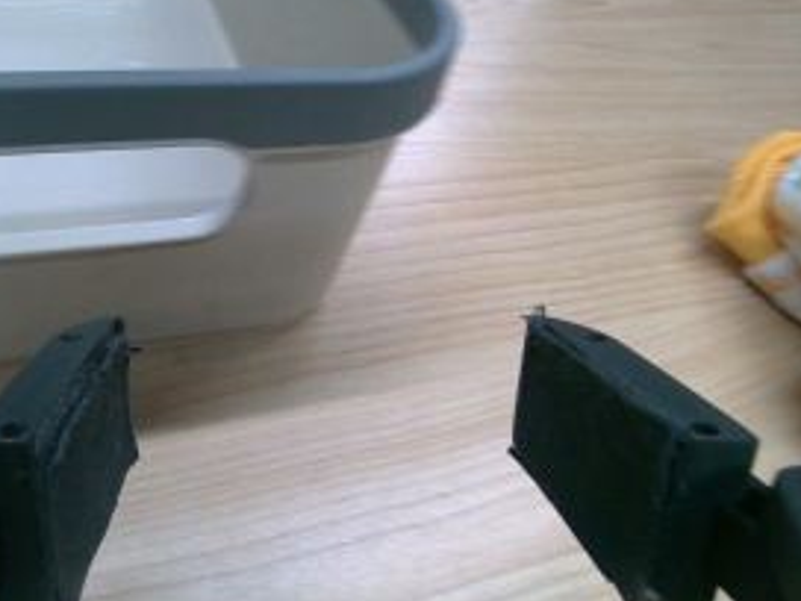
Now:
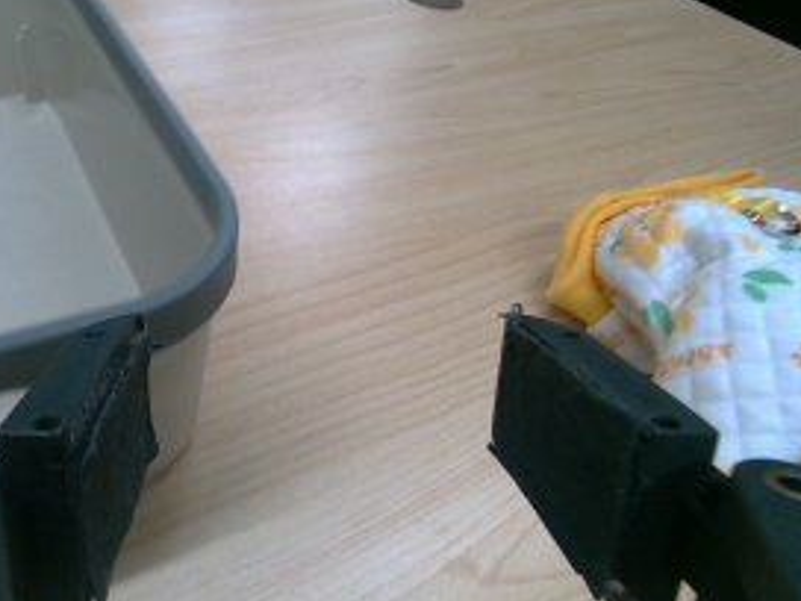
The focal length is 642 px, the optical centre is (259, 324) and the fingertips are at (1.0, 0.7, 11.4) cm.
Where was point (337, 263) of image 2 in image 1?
[477, 165]
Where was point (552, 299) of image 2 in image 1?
[713, 231]
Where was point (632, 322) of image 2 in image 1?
out of view
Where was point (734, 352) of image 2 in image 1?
out of view
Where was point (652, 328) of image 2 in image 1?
out of view
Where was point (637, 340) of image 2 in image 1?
out of view
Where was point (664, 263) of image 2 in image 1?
out of view
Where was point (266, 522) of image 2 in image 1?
[396, 390]
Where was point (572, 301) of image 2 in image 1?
[736, 237]
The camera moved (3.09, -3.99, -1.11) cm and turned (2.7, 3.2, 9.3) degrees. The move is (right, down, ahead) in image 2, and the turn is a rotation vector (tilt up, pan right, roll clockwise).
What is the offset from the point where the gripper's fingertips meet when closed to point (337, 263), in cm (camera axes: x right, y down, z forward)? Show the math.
Same point in image 1: (477, 165)
Lens distortion: small
Without the rotation = (477, 165) rotated by (-2.7, -3.2, -9.3) degrees = (410, 170)
Disparity in y = 170 - 263 = -93 px
Pixels from centre = 170 - 324 = -154 px
Depth = (focal length * move down - pixels from centre * move ahead) / disparity = (642 * (-3.99) - (-154) * (-1.11)) / (-93) = (-2561.58 - 170.94) / (-93) = -2732.52 / (-93) = 29.4 cm
Right of the camera = (x - centre x) * depth / focal length = (337 - 259) * 29.4 / 642 = 3.6 cm
Down from the camera = (y - centre y) * depth / focal length = (263 - 324) * 29.4 / 642 = -2.8 cm
From the fingertips = (right, down, depth) - fingertips = (3.6, -2.8, 29.4) - (1.0, 0.7, 11.4) = (2.6, -3.5, 18.0) cm
Between the fingers? no
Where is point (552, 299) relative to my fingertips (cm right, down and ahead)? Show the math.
Same point in image 1: (713, 231)
Lens distortion: small
Without the rotation = (713, 231) rotated by (-2.7, -3.2, -9.3) degrees = (641, 198)
Disparity in y = 198 - 299 = -101 px
Pixels from centre = 198 - 324 = -126 px
Depth = (focal length * move down - pixels from centre * move ahead) / disparity = (642 * (-3.99) - (-126) * (-1.11)) / (-101) = (-2561.58 - 139.86) / (-101) = -2701.44 / (-101) = 26.7 cm
Right of the camera = (x - centre x) * depth / focal length = (552 - 259) * 26.7 / 642 = 12.2 cm
Down from the camera = (y - centre y) * depth / focal length = (299 - 324) * 26.7 / 642 = -1.0 cm
From the fingertips = (right, down, depth) - fingertips = (12.2, -1.0, 26.7) - (1.0, 0.7, 11.4) = (11.2, -1.7, 15.3) cm
Between the fingers? no
